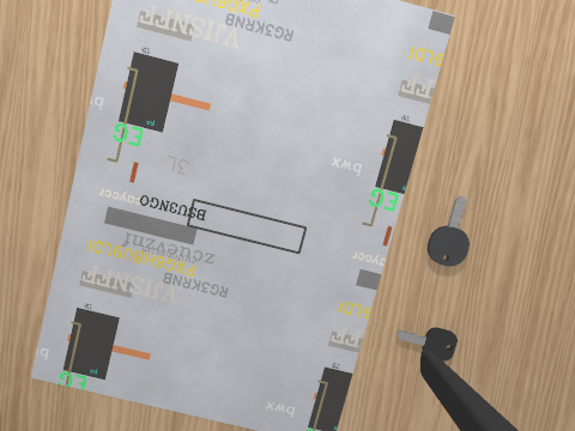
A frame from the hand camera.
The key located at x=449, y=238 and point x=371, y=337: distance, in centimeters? 8 centimeters.
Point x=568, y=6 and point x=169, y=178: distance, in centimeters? 27 centimeters.
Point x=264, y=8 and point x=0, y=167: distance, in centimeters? 20 centimeters.
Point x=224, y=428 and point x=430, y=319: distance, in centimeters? 16 centimeters.
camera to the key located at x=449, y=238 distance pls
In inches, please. 15 inches.
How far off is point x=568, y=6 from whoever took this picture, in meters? 0.36 meters.
